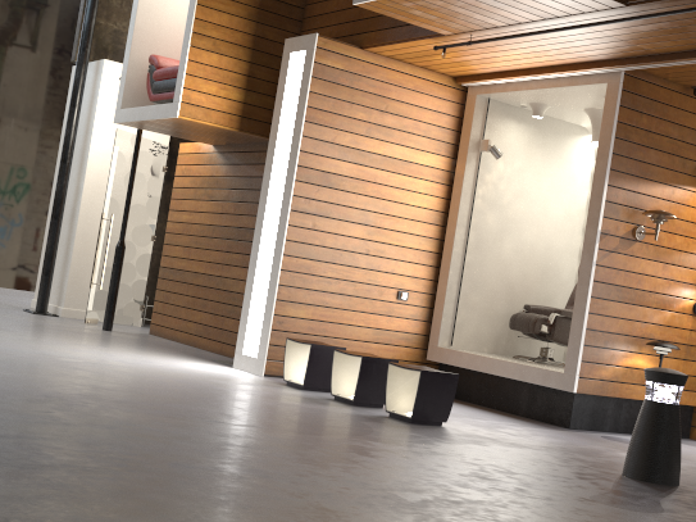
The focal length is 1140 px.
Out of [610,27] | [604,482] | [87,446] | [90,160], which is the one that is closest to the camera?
[87,446]

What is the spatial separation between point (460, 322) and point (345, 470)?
5564mm

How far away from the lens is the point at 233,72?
1102 centimetres

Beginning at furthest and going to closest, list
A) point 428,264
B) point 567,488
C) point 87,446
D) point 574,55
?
point 428,264 > point 574,55 > point 567,488 > point 87,446

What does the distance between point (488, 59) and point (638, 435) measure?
13.7 feet

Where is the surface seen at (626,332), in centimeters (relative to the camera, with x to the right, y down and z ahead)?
(236, 61, 957)

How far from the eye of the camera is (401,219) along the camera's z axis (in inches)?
423

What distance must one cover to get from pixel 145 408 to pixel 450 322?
4.76 m

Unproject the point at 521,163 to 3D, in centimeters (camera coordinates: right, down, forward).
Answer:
(172, -97, 1127)

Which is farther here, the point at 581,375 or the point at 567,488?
the point at 581,375

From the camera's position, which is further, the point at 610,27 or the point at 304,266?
the point at 304,266

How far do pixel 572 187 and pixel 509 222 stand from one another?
913 millimetres

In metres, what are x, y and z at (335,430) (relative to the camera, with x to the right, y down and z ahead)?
(-0.08, 1.05, 7.03)

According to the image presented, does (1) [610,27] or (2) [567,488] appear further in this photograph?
(1) [610,27]

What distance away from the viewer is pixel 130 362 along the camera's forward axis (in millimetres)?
9435

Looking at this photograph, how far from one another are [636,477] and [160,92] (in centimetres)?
667

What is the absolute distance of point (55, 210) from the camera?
13.9m

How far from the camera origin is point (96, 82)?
14120 mm

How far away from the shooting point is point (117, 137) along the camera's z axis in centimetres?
1332

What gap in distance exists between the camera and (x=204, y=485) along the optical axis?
4603 millimetres

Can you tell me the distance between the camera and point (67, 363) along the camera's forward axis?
28.0ft

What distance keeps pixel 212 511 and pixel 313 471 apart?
49.9 inches

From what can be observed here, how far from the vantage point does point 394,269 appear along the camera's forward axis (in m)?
10.7
